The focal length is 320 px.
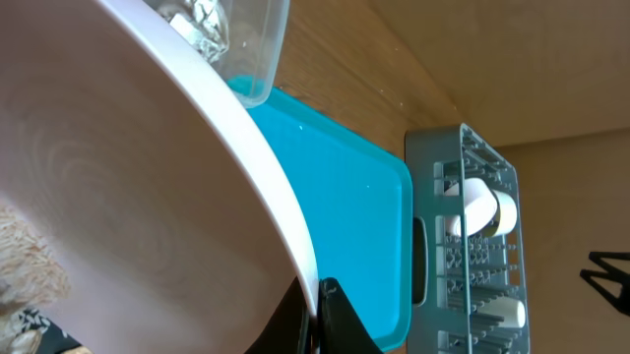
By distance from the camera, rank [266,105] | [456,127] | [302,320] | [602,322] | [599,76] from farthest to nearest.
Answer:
[602,322]
[599,76]
[456,127]
[266,105]
[302,320]

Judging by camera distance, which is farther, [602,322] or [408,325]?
[602,322]

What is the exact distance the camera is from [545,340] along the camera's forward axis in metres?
0.939

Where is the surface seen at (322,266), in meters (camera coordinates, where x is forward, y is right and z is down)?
(0.399, 0.008, 0.111)

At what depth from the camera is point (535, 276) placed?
0.991m

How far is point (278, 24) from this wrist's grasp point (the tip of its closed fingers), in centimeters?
20.5

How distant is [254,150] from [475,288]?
33.74 inches

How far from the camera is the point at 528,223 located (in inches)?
40.71

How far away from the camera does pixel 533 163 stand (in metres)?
1.064

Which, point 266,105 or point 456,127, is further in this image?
point 456,127

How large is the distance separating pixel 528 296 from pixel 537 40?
774 mm

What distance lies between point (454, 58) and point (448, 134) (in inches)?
9.17

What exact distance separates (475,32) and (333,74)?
0.353 metres

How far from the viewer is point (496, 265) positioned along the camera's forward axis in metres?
0.772

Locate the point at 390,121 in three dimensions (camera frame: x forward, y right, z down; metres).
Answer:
(0.578, 0.134, -0.103)

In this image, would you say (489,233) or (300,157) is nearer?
(300,157)

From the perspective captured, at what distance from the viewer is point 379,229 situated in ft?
1.681

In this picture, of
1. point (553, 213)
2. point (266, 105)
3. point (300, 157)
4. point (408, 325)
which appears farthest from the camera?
point (553, 213)

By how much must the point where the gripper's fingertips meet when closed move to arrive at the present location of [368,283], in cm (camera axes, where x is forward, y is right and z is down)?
(38.1, 7.9, 12.4)

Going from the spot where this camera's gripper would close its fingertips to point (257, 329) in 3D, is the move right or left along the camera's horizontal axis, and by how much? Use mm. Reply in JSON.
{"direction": "left", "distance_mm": 21}

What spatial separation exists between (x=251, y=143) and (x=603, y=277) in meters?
0.740

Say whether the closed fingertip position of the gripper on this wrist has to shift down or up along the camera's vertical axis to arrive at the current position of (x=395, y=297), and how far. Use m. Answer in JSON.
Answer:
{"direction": "down", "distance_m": 0.165}

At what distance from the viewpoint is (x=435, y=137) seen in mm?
584

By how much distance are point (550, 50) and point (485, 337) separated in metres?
0.622

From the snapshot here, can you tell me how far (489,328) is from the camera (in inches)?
25.97

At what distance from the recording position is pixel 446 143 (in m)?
0.569

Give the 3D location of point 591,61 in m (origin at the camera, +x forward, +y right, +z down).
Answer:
(0.667, 0.580, -0.246)
